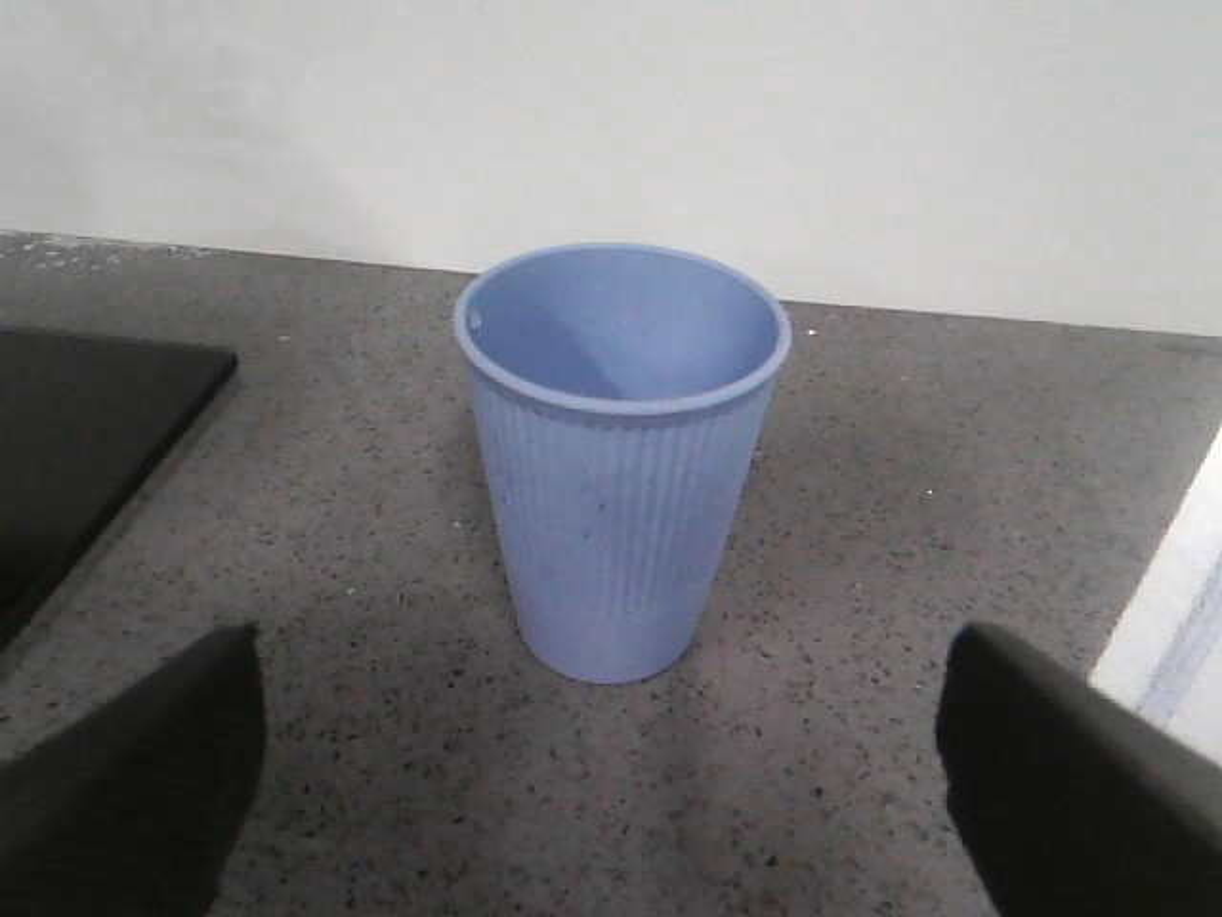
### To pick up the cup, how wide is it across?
Approx. 69mm.

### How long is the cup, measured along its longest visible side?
Approx. 117mm.

